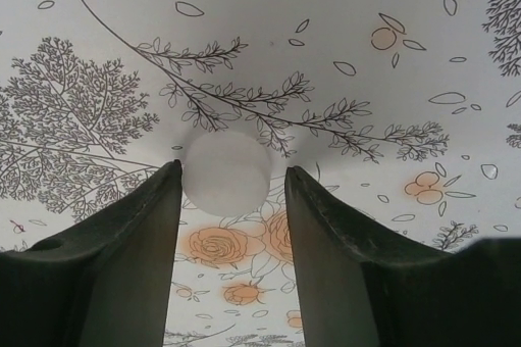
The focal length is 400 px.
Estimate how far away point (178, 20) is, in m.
0.121
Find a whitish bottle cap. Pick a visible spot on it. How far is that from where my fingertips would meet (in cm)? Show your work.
Where the fingertips would meet: pixel (232, 172), depth ≈ 14.9 cm
Whitish bottle cap: pixel (225, 171), depth ≈ 13.5 cm
Ahead = object depth - fingertip depth = 13.5 - 14.9 = -1.4 cm
Right of the fingertips ≈ -0.2 cm
Down from the fingertips ≈ -0.2 cm
Distance = sqrt(ahead^2 + right^2 + down^2) = sqrt((-1.4)^2 + (-0.2)^2 + (-0.2)^2) = 1.4 cm
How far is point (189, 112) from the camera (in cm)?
14.0
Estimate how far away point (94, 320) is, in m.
0.060
